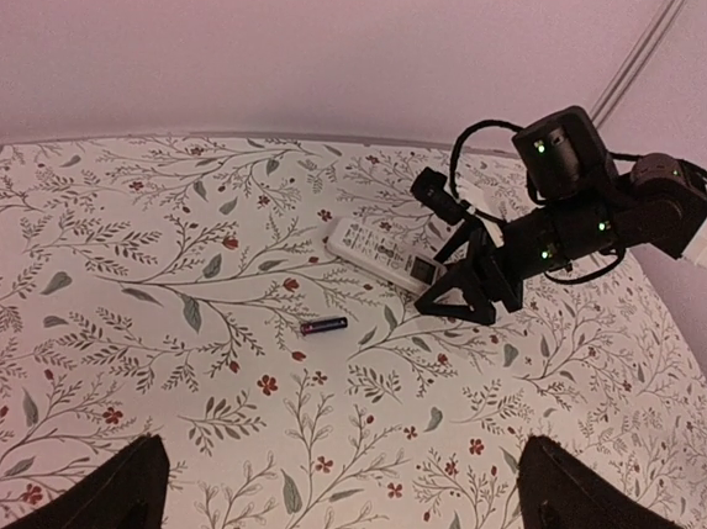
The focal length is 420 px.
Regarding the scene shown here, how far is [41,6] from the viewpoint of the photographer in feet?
0.965

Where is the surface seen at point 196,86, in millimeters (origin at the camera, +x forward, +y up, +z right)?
(458, 216, -191)

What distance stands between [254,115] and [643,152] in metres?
0.745

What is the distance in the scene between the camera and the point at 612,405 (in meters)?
0.441

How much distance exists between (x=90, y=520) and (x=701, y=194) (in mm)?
394

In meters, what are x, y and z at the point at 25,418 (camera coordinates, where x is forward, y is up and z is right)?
(0.236, -0.119, -0.246)

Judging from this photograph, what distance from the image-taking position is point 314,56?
48.3 centimetres

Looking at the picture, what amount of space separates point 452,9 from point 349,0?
5.85 inches

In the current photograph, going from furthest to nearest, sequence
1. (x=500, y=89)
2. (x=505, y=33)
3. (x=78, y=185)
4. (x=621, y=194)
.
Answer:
(x=500, y=89) → (x=505, y=33) → (x=78, y=185) → (x=621, y=194)

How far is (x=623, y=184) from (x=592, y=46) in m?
0.499

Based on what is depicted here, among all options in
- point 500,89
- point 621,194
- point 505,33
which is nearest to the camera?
point 621,194

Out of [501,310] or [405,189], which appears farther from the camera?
[405,189]

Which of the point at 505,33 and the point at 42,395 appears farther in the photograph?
the point at 505,33

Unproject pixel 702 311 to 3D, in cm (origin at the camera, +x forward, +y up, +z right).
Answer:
(60.6, -9.4, 66.0)

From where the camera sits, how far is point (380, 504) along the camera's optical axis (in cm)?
29.7

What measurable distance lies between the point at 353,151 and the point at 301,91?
4.31 inches

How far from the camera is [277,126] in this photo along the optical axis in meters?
0.550

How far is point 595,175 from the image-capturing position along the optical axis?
0.994 ft

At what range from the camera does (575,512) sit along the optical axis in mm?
69

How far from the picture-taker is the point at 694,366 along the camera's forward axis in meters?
0.558

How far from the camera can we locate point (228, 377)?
0.323 m

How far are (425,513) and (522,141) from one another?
31.6cm

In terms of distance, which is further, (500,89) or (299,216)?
(500,89)
